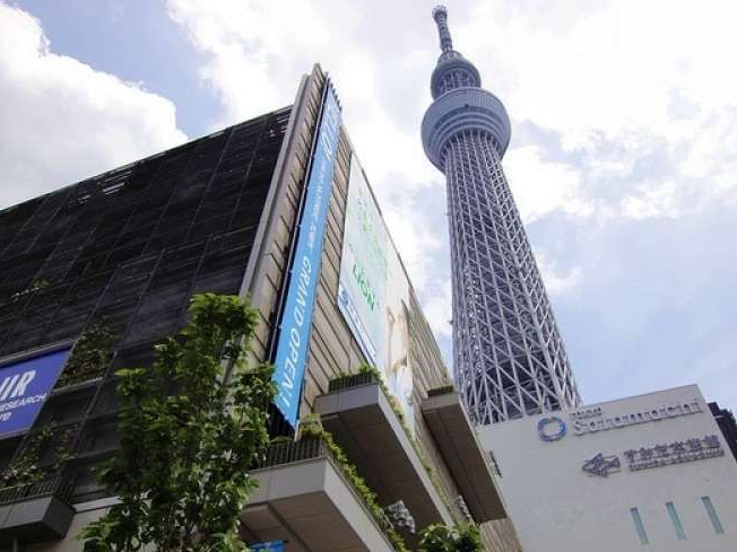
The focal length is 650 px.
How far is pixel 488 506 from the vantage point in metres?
27.0

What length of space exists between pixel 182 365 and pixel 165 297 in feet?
33.2

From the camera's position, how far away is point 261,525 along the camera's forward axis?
1214cm

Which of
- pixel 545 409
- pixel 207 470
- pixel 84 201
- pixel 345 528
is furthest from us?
pixel 545 409

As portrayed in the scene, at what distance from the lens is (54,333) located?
18.5 meters

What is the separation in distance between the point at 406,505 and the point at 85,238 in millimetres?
14276

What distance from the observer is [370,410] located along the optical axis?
619 inches

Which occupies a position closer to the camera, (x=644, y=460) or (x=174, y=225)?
(x=174, y=225)

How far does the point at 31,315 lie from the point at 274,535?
1203cm

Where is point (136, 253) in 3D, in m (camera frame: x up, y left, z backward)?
(0.71, 7.32, -20.47)

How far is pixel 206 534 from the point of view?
23.2ft

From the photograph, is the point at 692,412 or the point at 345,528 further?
the point at 692,412

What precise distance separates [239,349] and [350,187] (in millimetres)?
17414

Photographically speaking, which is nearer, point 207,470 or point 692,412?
point 207,470

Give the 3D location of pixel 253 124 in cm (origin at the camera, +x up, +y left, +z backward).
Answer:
(582, 442, -2518)

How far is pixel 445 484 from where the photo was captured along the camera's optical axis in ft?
78.9

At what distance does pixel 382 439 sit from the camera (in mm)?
16525

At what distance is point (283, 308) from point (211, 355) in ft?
24.5

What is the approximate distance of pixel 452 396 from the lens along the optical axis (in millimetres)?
23963

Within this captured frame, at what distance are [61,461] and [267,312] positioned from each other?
5.63 meters

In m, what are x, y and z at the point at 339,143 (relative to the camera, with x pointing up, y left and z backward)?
(5.28, 1.16, -26.14)

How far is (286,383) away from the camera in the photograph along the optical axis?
47.5ft

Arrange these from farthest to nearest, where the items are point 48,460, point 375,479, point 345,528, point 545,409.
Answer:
point 545,409 > point 375,479 > point 48,460 > point 345,528
